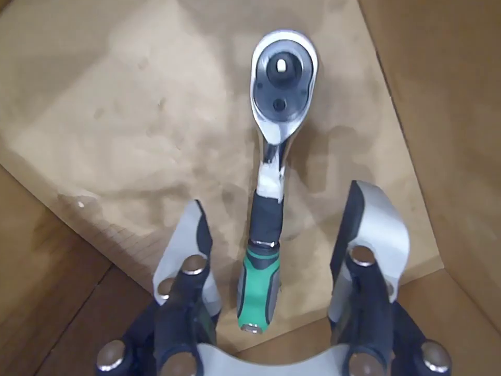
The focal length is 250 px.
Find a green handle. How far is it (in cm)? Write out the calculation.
Location: (258, 280)
Opposite edges: (238, 285), (277, 290)
Size in the image = sqrt((277 - 238)^2 + (290 - 285)^2) = 39 px
Real size: about 2.7 cm
Distance from the camera = focal length * real size / size in the image = 250 * 2.7 / 39 = 17.3 cm
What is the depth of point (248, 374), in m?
0.057
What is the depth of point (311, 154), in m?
0.151
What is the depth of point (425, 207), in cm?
17.5
